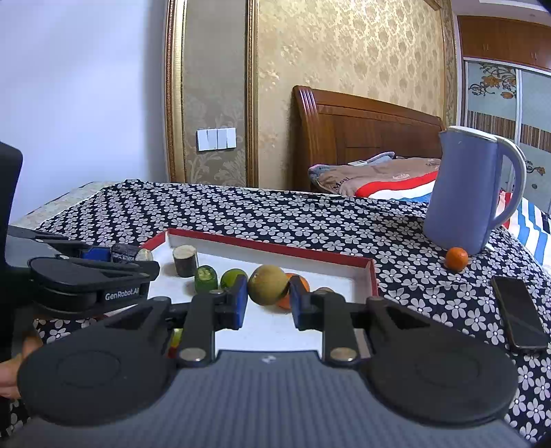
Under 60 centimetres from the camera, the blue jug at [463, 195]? Yes
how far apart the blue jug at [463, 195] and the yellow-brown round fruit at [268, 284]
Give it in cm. About 43.6 centimetres
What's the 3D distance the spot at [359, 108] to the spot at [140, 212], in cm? About 134.6 centimetres
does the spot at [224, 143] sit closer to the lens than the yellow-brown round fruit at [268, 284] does No
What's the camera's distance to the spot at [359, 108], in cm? About 137.3 centimetres
